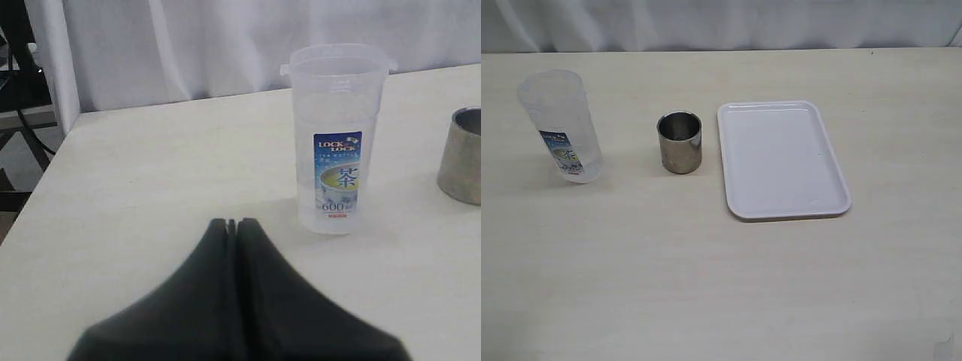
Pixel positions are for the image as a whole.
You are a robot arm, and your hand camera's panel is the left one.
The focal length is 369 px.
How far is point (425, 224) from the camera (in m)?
0.363
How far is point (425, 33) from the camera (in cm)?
65.1
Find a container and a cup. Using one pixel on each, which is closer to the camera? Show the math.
Container: at (338, 135), depth ≈ 30.0 cm
Cup: at (462, 158), depth ≈ 36.8 cm
Comparison: 30.0 < 36.8
Closer to the camera: container
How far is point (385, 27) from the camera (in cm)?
63.8
